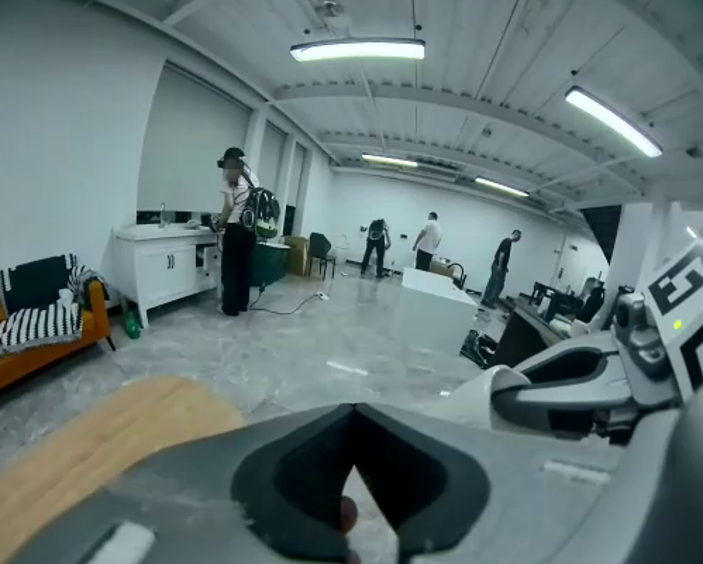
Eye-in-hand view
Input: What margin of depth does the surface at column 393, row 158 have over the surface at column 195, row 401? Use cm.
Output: 336 centimeters
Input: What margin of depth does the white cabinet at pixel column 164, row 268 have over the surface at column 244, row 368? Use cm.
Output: 20 centimeters
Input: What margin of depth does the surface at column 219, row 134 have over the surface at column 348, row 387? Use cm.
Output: 81 centimeters
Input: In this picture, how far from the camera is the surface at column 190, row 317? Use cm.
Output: 165 centimeters
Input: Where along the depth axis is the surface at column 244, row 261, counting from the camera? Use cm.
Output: 182 centimeters
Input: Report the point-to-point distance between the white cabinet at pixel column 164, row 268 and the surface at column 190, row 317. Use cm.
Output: 50 centimeters
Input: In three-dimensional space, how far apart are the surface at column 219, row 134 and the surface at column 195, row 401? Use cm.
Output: 298 centimeters
